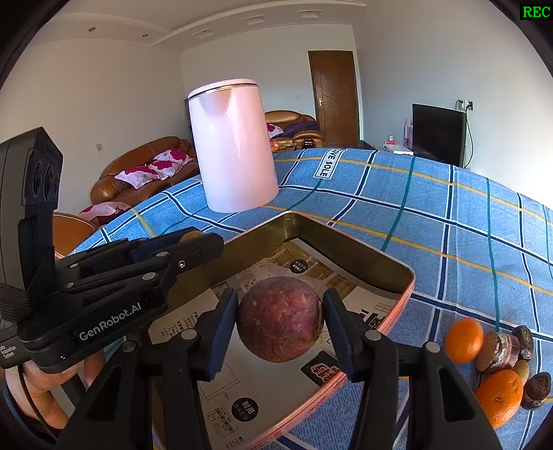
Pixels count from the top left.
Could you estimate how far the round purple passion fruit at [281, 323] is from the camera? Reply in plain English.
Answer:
Roughly 0.094 m.
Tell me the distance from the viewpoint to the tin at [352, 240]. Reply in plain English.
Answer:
I'd estimate 0.175 m.
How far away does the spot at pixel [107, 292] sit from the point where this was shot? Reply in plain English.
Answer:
Looks like 0.069 m.
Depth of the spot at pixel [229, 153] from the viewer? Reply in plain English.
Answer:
The depth is 0.298 m.
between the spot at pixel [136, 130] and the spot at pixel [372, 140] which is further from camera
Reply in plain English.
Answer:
The spot at pixel [372, 140].
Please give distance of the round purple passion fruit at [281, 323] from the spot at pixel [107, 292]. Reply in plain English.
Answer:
It comes to 0.083 m.
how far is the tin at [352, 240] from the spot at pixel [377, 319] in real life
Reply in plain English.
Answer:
0.070 m or so.
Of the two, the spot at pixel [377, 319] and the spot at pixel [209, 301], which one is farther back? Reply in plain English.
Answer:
Farther: the spot at pixel [209, 301]
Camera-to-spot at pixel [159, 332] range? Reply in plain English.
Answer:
Approximately 0.162 m.
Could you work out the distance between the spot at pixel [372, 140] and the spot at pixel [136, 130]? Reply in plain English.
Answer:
About 3.952 m, straight-line.
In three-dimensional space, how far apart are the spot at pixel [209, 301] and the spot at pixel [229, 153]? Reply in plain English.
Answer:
Straight line: 0.217 m.
